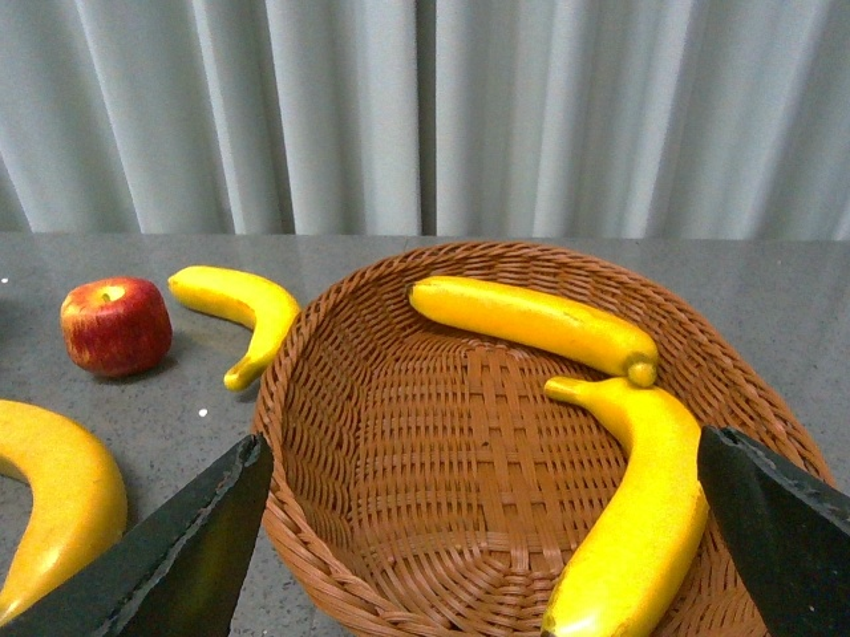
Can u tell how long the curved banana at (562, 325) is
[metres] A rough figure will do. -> about 0.18 m
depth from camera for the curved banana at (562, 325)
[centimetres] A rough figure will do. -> about 36 cm
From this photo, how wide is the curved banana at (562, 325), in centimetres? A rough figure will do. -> about 4 cm
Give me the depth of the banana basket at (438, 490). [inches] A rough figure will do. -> about 11 in
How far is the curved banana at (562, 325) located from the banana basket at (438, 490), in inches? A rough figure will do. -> about 6 in
